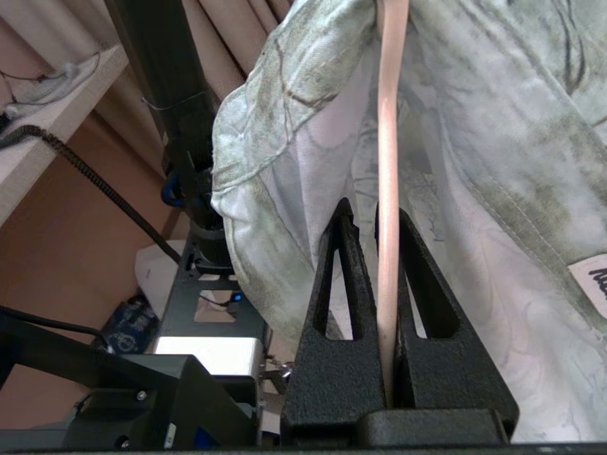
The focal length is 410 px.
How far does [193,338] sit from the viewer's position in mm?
554

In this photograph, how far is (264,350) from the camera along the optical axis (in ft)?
1.803

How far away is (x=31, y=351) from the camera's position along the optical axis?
244 mm

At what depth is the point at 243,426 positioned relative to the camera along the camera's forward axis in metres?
0.453

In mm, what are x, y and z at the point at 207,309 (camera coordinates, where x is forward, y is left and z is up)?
(576, 133, -114)

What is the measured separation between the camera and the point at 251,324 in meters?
0.561

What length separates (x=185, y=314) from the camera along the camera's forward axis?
57.7cm

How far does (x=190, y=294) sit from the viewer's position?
1.938ft

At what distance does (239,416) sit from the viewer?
1.447ft

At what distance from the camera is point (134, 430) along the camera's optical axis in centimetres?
25.8

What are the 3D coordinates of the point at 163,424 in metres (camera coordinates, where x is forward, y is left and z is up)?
(0.290, 0.097, -0.138)

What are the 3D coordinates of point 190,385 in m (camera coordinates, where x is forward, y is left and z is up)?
(0.329, 0.090, -0.125)
